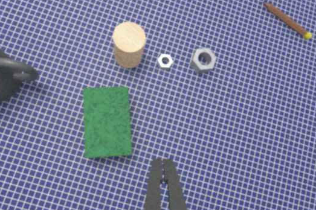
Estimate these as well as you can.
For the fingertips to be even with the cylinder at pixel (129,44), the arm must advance 17.5 cm.
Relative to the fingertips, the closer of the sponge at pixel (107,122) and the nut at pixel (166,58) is the sponge.
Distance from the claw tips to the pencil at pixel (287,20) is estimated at 36.0 cm.
